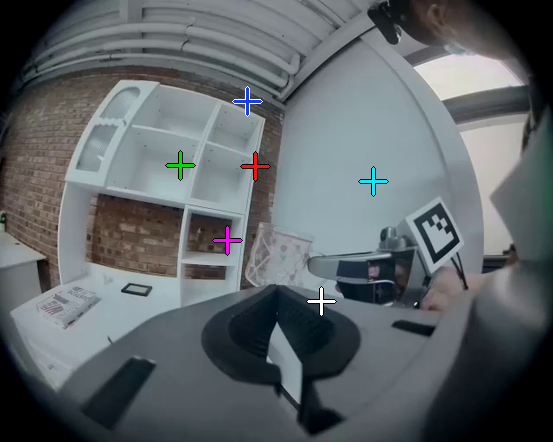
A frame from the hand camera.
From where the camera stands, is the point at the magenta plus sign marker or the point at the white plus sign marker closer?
the point at the white plus sign marker
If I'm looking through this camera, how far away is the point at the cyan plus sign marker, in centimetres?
51.0 centimetres
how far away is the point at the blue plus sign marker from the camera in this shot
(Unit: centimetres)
100.9 centimetres
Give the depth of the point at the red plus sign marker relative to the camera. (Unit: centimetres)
69.7 centimetres
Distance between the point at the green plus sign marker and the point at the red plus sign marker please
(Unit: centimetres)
48.9 centimetres
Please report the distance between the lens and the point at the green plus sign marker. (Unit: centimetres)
67.5 centimetres
